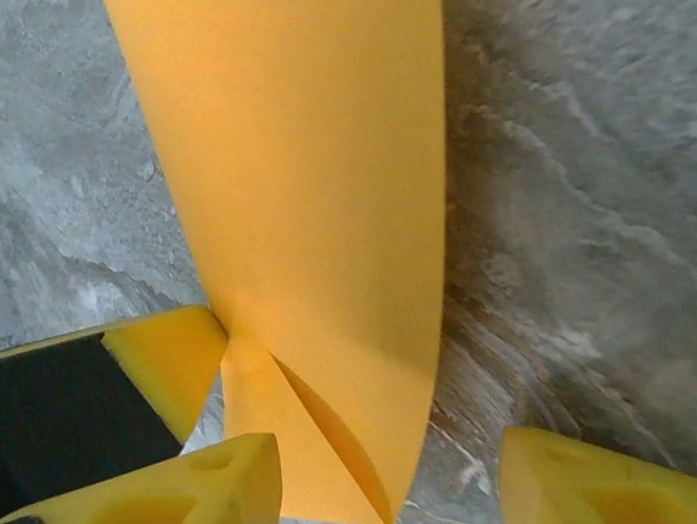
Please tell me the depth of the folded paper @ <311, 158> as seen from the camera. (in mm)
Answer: 104mm.
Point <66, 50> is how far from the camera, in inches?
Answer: 8in.
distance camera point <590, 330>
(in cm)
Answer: 8cm.
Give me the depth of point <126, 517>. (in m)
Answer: 0.07m.
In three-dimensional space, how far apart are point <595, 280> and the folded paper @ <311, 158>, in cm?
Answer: 5cm.
